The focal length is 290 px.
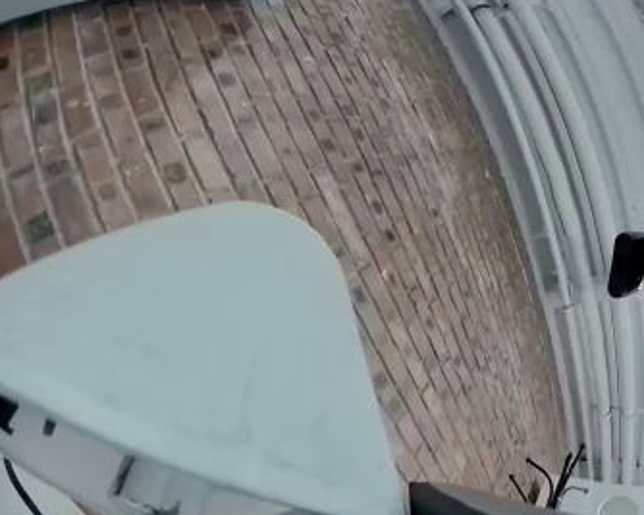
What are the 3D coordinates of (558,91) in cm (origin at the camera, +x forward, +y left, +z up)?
(98.5, -93.0, 79.8)

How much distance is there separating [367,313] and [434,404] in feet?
1.133

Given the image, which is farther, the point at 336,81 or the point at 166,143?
the point at 336,81

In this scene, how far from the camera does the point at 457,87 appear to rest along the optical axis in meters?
1.270

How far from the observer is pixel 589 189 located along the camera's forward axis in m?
0.993

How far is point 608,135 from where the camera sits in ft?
3.611

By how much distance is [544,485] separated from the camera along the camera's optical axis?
86.6 cm

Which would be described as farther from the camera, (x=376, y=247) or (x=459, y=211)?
(x=459, y=211)

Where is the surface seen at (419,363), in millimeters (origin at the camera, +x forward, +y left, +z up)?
(702, -252, -275)

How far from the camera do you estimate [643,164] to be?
0.989 m

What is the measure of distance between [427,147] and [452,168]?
0.461 feet

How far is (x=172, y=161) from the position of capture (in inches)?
20.92

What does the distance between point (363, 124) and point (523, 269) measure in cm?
104.6

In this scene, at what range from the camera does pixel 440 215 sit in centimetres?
91.8

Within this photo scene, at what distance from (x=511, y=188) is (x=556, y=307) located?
0.722 m

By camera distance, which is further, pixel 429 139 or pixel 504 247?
pixel 504 247

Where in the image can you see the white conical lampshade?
(168, 357)

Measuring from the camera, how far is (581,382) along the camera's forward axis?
1.167 meters
